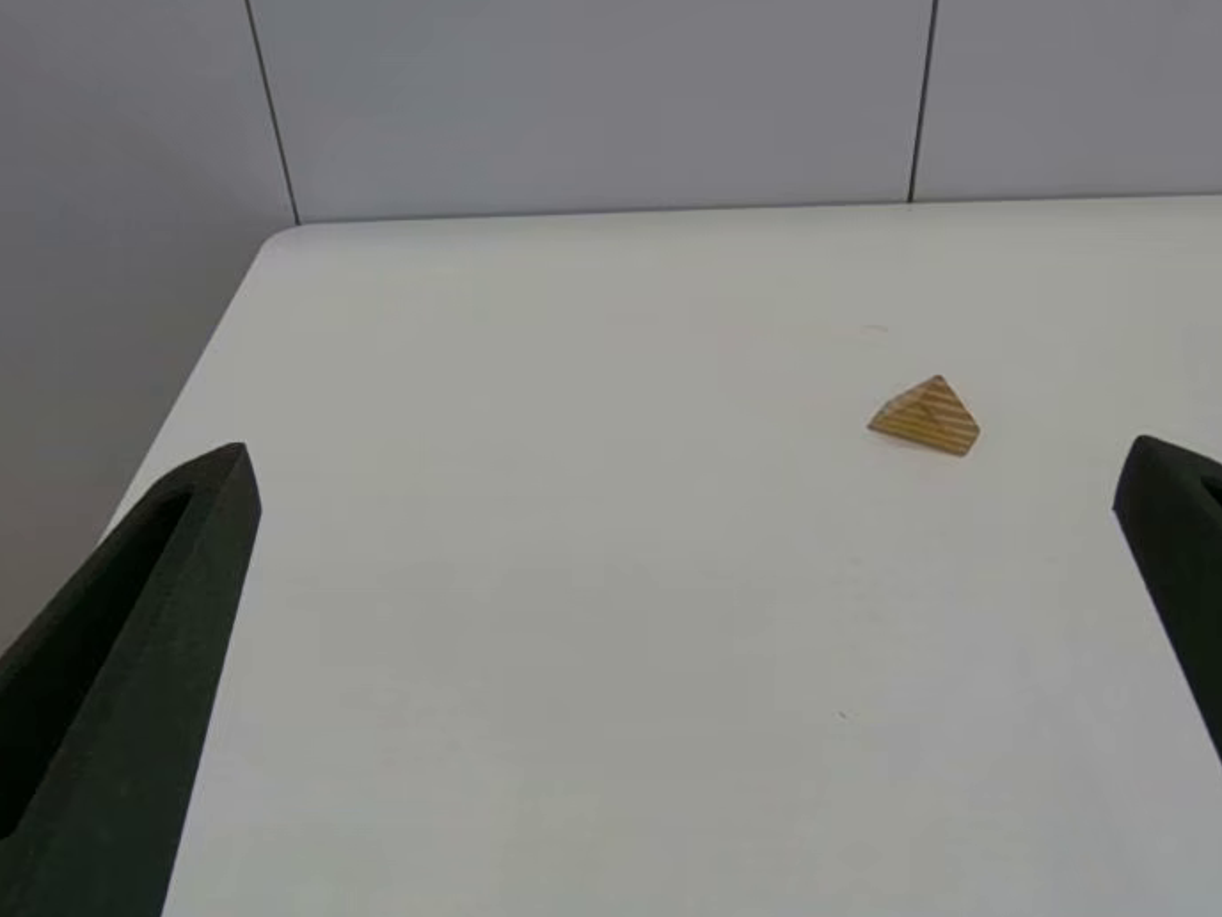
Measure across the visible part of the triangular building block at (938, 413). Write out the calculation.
True span ≈ 4.1 cm
Opposite edges: (891, 400), (976, 424)
Apparent span = sqrt((976 - 891)^2 + (424 - 400)^2) = 88 px
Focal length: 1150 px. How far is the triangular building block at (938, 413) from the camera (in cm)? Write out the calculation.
Distance from the camera = focal length * true span / apparent span = 1150 * 4.1 / 88 = 53.6 cm
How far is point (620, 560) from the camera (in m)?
0.480
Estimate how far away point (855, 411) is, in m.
0.557
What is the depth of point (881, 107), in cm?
68.8
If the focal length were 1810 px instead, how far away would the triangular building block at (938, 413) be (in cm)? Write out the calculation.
Distance from the camera = focal length * true span / apparent span = 1810 * 4.1 / 88 = 84.3 cm
